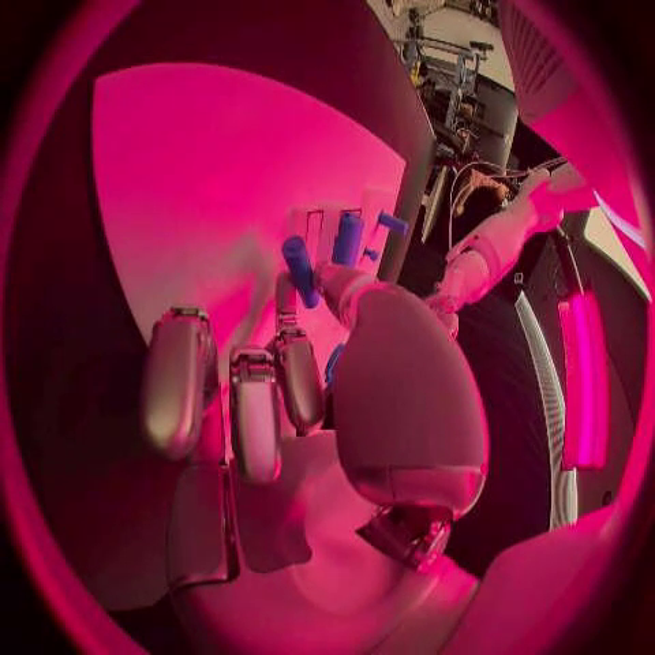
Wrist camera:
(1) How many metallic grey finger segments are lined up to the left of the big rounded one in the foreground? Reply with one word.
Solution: Three
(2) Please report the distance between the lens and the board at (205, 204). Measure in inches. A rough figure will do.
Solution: 3 inches
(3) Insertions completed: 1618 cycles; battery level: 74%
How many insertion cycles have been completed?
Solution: 1618 insertion cycles have been completed.
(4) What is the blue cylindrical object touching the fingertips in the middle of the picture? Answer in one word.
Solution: Peg
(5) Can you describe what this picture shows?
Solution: A fisheye view, tinted pink, shows a robotic hand near some blue pegs and a pale board, with a robot arm and some equipment in the background.
